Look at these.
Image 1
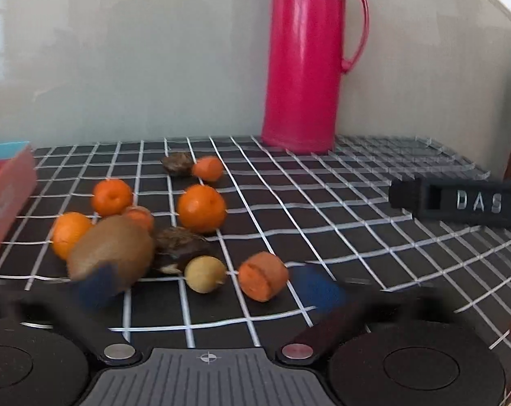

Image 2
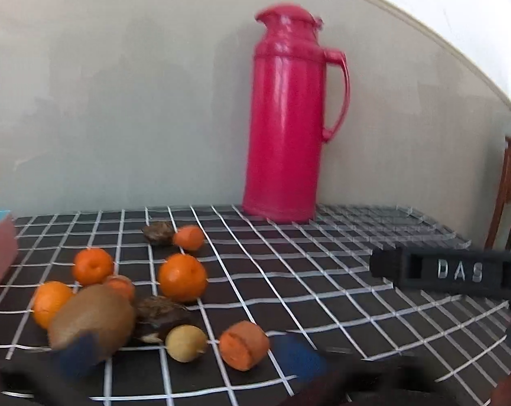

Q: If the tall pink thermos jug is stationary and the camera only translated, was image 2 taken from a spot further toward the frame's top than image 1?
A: yes
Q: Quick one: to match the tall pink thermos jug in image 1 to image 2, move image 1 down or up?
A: down
